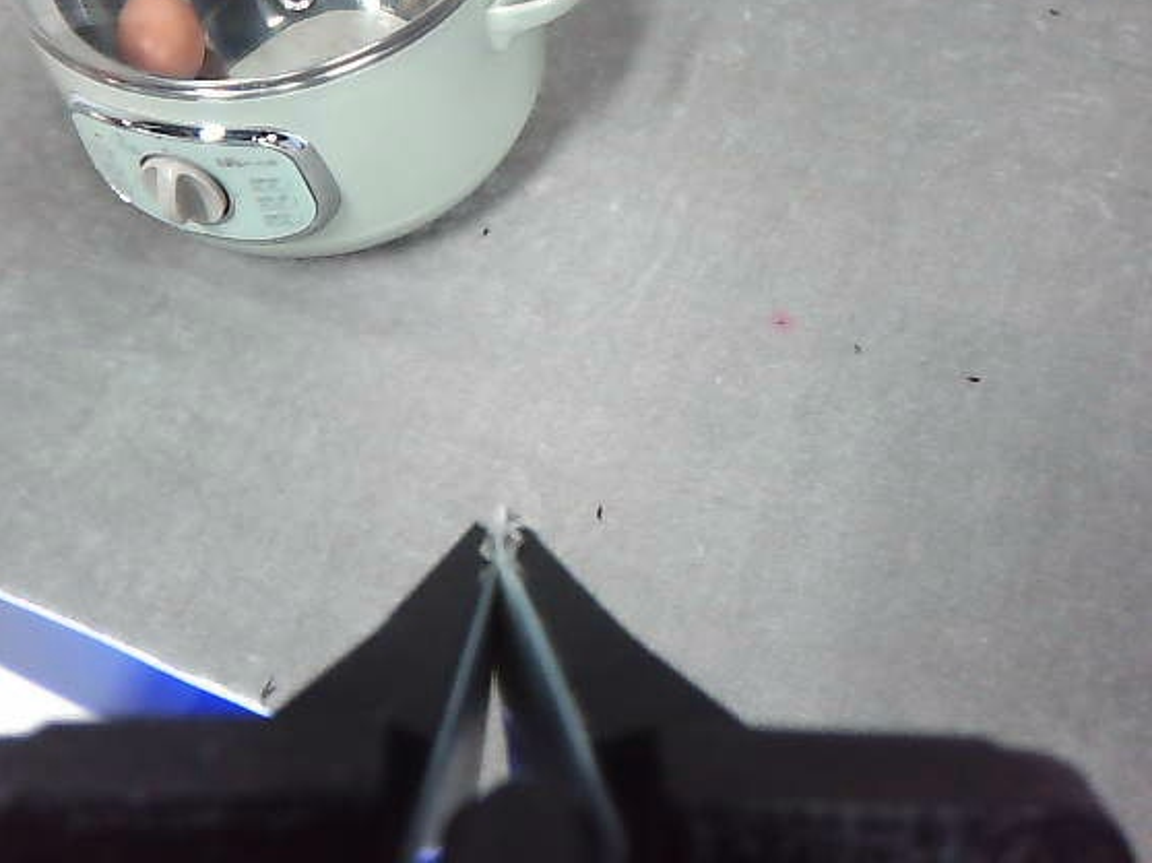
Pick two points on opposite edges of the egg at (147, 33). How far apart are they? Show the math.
True size ≈ 4.0 cm
Opposite edges: (118, 33), (203, 33)
Apparent size = 203 - 118 = 85 px
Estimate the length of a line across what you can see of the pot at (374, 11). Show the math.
True size ≈ 22.2 cm
Opposite edges: (46, 64), (541, 64)
Apparent size = 541 - 46 = 495 px
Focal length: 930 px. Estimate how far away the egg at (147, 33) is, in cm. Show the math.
Depth = focal length * true size / apparent size = 930 * 4.0 / 85 = 43.8 cm
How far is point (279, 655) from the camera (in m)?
0.403
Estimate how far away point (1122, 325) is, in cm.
43.9
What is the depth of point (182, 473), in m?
0.443
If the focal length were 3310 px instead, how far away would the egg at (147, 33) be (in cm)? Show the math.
Depth = focal length * true size / apparent size = 3310 * 4.0 / 85 = 155.8 cm
